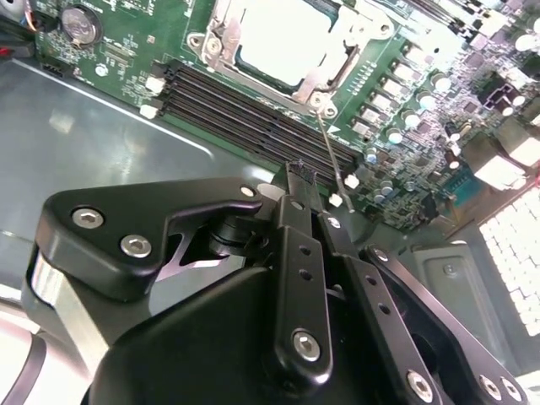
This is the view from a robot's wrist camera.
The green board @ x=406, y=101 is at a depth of 20.6cm.
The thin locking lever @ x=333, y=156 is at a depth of 23.4cm.
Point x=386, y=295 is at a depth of 9.2cm.
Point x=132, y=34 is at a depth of 20.3cm.
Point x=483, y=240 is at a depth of 20.8cm.
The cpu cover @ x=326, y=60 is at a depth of 19.0cm.
